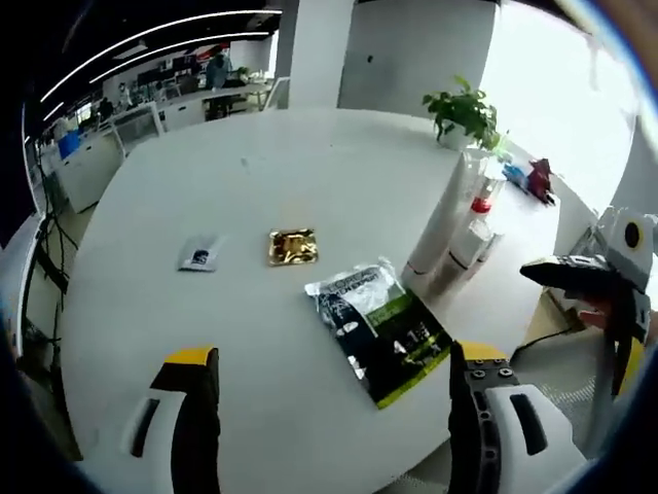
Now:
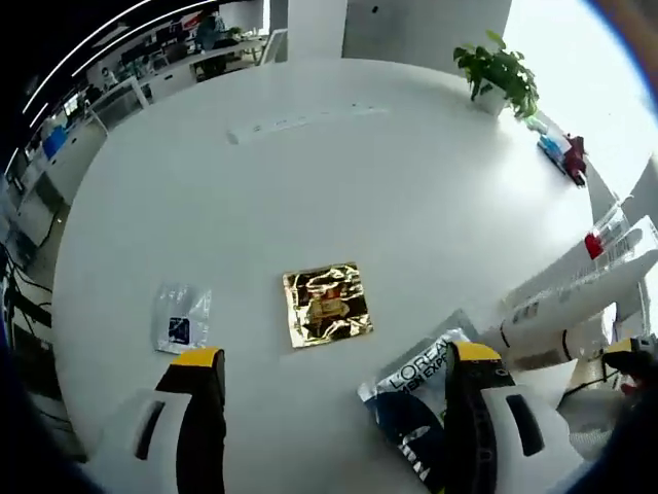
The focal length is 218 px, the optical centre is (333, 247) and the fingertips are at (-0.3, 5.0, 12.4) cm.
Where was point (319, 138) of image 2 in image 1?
[303, 166]
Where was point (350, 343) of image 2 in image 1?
[304, 265]
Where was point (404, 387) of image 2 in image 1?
[337, 292]
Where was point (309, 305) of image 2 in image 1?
[281, 245]
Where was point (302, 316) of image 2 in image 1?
[277, 250]
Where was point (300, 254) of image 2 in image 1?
[281, 223]
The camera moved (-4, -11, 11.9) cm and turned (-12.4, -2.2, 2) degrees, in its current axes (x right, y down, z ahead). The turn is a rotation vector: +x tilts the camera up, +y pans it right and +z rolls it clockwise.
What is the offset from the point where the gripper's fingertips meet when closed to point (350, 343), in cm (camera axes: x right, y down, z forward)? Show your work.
Same point in image 1: (304, 265)
Lens distortion: small
With the camera's turn undone = (304, 265) rotated by (12.4, 2.2, -2) degrees = (312, 218)
Disparity in y = 218 − 343 = -125 px
Pixels from centre = 218 − 247 = -29 px
Depth = (focal length × move down − pixels from centre × move ahead) / disparity = (218 × (-11) − (-29) × 11.9) / (-125) = (-2398 − (-345.1)) / (-125) = -2052.9 / (-125) = 16.4 cm
Right of the camera ≈ 1.3 cm
Down from the camera ≈ 7.8 cm
Offset = (right, down, depth) − fingertips = (1.3, 7.8, 16.4) − (-0.3, 5.0, 12.4) = (1.6, 2.8, 4.0) cm
Between the fingers? no
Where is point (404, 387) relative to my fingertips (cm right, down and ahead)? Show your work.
Same point in image 1: (337, 292)
Lens distortion: too large to triangulate
Estimated depth ≈ 13.5 cm
Right of the camera ≈ 5.4 cm
Down from the camera ≈ 10.7 cm
Offset = (right, down, depth) − fingertips = (5.4, 10.7, 13.5) − (-0.3, 5.0, 12.4) = (5.7, 5.7, 1.1) cm
Between the fingers? no
